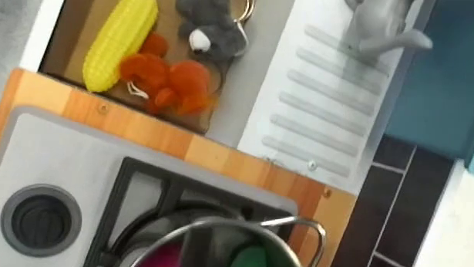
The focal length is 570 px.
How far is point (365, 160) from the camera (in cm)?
48.2
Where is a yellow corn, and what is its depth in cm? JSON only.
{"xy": [118, 42], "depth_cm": 44.0}
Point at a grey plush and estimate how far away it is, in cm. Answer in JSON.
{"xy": [204, 7], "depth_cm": 46.7}
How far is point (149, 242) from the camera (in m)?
0.380
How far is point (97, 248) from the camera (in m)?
0.387
